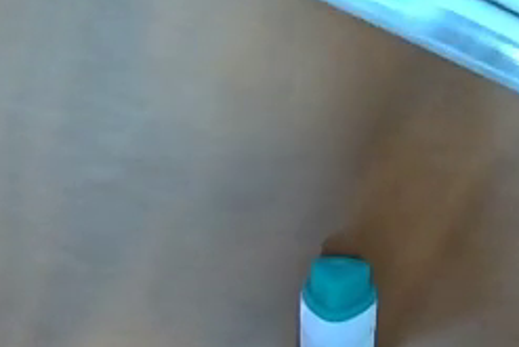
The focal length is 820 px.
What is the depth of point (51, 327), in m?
0.155
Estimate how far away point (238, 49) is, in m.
0.129
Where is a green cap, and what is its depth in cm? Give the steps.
Pixel: (341, 289)
Opposite edges: (303, 289), (375, 289)
Size in pixels = 375 - 303 = 72 px
Actual size ~ 1.2 cm
Distance from the camera = focal length * actual size / size in pixels = 820 * 1.2 / 72 = 13.7 cm
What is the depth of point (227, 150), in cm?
13.7
